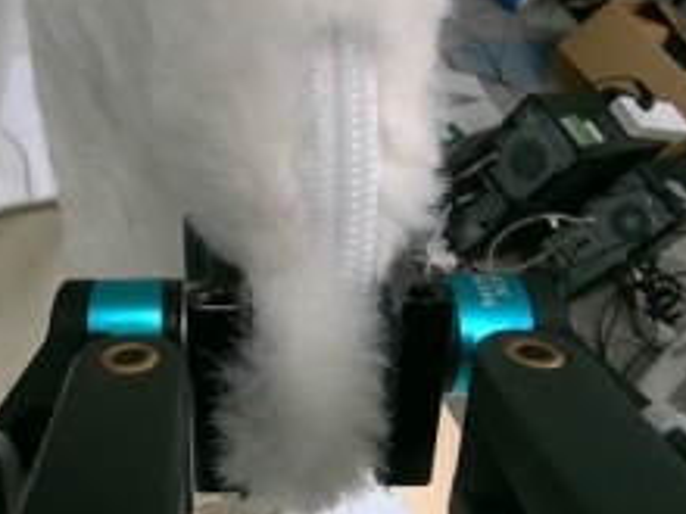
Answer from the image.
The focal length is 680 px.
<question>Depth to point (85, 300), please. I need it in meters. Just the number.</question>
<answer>0.09</answer>
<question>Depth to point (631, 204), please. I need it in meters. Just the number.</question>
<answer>1.51</answer>
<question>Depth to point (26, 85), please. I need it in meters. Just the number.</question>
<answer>0.35</answer>
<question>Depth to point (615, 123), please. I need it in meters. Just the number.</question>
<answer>1.50</answer>
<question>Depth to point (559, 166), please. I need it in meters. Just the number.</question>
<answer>1.39</answer>
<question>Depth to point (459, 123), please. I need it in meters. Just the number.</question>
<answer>1.64</answer>
